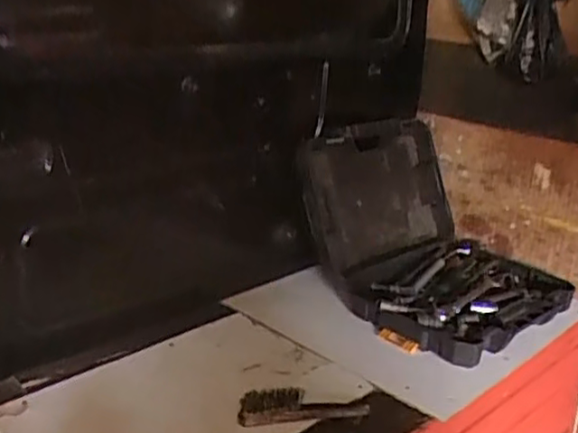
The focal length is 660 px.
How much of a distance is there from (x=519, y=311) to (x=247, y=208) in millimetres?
581

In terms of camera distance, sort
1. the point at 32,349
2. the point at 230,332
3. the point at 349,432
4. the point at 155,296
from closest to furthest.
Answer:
1. the point at 349,432
2. the point at 32,349
3. the point at 230,332
4. the point at 155,296

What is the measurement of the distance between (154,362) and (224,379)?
12.7 cm

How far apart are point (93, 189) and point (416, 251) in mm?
728

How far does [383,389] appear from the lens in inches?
44.82

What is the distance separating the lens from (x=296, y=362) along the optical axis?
121.1 centimetres

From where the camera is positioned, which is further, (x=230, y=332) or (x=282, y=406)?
(x=230, y=332)

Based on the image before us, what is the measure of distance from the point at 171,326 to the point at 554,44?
991 mm

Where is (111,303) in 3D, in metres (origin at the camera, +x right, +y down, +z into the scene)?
(-0.367, 0.181, 1.387)

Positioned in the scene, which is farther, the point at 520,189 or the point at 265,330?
the point at 520,189

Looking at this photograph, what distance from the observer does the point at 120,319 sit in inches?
55.76

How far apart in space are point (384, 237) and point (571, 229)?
41.0 cm

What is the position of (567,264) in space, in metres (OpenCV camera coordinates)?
(0.619, 0.108, 1.460)

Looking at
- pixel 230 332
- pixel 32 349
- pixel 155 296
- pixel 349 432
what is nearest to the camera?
pixel 349 432

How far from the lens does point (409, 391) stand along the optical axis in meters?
1.129

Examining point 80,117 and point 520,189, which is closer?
point 80,117

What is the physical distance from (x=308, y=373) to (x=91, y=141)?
1.805 feet

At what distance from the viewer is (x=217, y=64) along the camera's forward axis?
119.6 centimetres

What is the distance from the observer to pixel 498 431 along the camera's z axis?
126.9 cm

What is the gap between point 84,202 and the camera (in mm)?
1197

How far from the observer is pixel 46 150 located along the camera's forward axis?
106.1 cm

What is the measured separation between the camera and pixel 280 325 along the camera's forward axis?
132.6cm

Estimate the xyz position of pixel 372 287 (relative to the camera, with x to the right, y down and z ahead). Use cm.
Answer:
(17.5, 14.8, 138.5)
